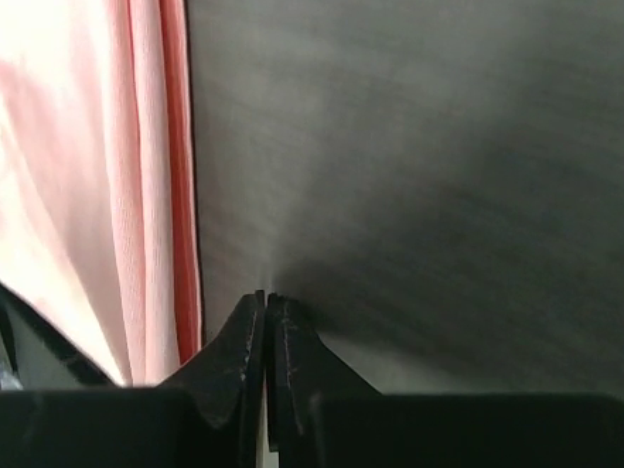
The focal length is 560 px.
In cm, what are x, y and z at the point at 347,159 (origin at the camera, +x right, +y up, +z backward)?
(0.7, 1.6, -11.9)

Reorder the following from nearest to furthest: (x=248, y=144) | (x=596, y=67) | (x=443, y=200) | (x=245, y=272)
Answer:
(x=596, y=67) < (x=443, y=200) < (x=248, y=144) < (x=245, y=272)

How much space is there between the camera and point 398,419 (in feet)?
0.107

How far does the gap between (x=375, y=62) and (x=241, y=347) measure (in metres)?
0.059

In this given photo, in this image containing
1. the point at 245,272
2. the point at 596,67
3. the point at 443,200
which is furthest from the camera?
the point at 245,272

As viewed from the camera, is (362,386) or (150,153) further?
(150,153)

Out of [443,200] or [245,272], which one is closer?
[443,200]

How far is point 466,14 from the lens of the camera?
90mm

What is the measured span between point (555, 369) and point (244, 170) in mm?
85

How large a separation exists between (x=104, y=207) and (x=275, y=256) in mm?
81

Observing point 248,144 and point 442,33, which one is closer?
point 442,33

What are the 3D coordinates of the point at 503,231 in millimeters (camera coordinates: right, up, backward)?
(34, 0, -100)

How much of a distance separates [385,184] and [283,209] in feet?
0.110

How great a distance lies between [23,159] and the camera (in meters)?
0.231

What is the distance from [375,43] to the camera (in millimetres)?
103

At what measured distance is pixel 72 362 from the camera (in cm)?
33.8

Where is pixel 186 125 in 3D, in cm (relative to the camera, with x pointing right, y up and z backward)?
(-3.5, 3.0, -15.1)

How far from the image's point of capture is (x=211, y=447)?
0.145 feet

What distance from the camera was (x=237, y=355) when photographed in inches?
3.86

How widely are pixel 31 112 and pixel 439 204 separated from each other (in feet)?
0.567

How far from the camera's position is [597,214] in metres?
0.088

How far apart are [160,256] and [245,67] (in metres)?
0.070

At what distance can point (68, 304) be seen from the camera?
25.3 cm
